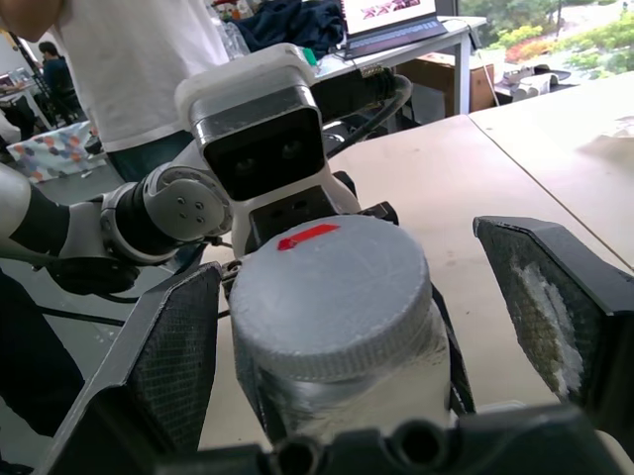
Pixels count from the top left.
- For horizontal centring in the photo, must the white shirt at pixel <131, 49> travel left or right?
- Right.
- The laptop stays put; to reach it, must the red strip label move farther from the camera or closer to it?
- Farther.
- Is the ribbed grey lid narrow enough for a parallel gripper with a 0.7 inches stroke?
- No.
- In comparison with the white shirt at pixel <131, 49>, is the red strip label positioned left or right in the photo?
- Right.
